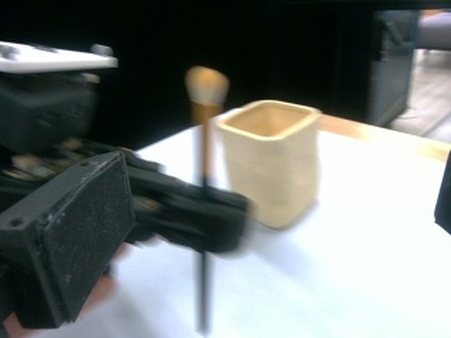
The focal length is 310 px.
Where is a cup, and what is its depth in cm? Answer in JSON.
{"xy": [269, 162], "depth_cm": 27.6}
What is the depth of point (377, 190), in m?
0.368
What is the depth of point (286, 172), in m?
0.288
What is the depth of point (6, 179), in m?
0.140
